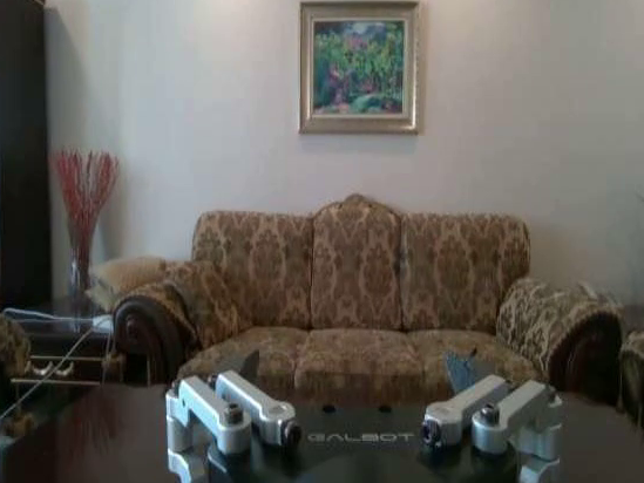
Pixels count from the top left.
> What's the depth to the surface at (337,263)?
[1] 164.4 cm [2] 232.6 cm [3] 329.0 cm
[2] 232.6 cm
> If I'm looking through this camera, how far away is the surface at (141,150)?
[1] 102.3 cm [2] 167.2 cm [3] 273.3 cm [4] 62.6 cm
[3] 273.3 cm
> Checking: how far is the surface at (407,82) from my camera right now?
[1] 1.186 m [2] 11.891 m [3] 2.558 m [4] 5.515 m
[3] 2.558 m
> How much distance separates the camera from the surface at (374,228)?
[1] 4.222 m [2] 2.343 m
[2] 2.343 m
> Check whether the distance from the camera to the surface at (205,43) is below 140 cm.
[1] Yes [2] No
[2] No
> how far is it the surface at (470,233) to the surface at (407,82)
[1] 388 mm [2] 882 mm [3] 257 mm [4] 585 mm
[2] 882 mm
